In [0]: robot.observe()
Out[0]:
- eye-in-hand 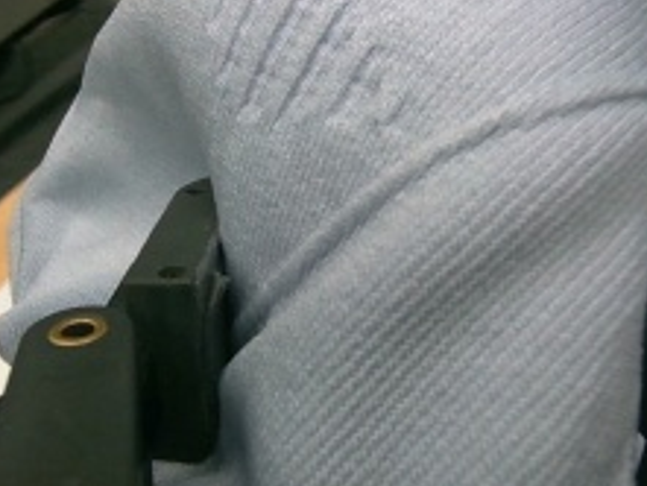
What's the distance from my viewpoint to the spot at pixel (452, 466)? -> 2.6in
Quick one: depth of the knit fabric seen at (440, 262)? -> 2.6in
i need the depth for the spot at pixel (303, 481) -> 2.7in
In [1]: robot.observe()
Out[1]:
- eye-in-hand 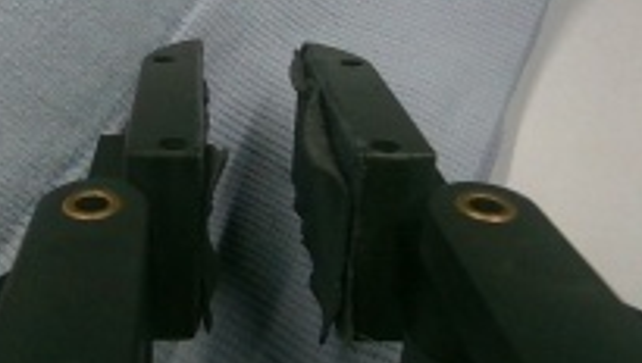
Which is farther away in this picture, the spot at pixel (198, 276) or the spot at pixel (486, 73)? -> the spot at pixel (486, 73)
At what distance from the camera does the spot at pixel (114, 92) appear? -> 4.2in
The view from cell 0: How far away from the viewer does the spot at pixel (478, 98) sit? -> 2.8in
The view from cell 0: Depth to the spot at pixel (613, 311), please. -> 2.7in
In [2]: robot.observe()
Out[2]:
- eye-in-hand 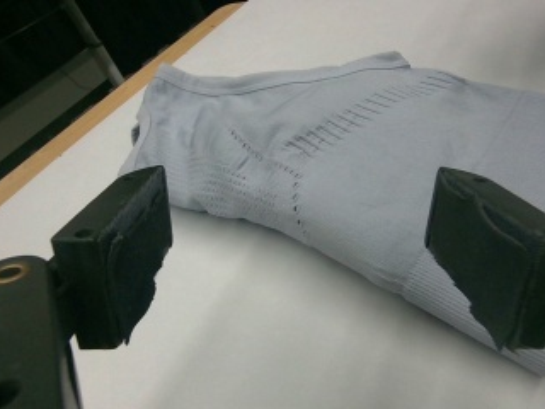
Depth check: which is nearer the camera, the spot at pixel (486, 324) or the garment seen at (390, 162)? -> the spot at pixel (486, 324)
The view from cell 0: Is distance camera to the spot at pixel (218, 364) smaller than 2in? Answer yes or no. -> no
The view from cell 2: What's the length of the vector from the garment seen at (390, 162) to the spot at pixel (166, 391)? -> 6.0in
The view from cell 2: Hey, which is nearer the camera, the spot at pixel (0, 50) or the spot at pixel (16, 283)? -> the spot at pixel (16, 283)
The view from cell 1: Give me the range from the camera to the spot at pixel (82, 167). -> 4.0in
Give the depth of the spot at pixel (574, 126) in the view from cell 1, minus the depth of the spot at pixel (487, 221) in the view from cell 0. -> 2.7in
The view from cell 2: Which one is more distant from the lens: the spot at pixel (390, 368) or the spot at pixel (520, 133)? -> the spot at pixel (520, 133)
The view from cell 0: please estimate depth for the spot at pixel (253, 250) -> 3.3in
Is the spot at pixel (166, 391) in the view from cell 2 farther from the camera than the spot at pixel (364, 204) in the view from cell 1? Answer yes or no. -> yes
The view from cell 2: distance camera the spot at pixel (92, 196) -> 11.9in
